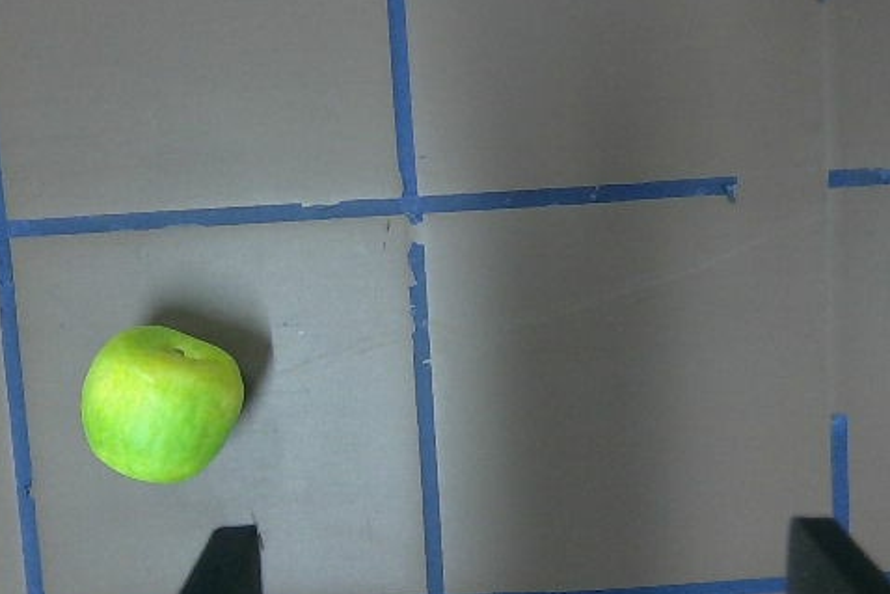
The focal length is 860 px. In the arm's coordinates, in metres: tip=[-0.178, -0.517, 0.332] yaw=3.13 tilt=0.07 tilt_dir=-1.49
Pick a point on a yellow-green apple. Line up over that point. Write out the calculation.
Yellow-green apple: pixel (162, 403)
Spot straight below the gripper: (482, 305)
Gap right in the image ~ -0.163 m
Gap up in the image ~ -0.037 m
Image right, in the arm's axes = (cos(yaw), sin(yaw)) = (cos(3.13), sin(3.13)) = (-1.000, 0.012)
Image up, in the arm's axes = (-sin(yaw), cos(yaw)) = (-0.012, -1.000)
Move = gap right * image right + gap up * image up = -0.163 * (-1.000, 0.012) + (-0.037) * (-0.012, -1.000) = (0.163, 0.035) m
Target = tip + move = (-0.178, -0.517) + (0.163, 0.035) = (-0.015, -0.482) m
Length of the move = sqrt(0.163**2 + 0.035**2) = 0.167 m
Lined up already (within 0.02 m)? 0.167 >= 0.02, so no
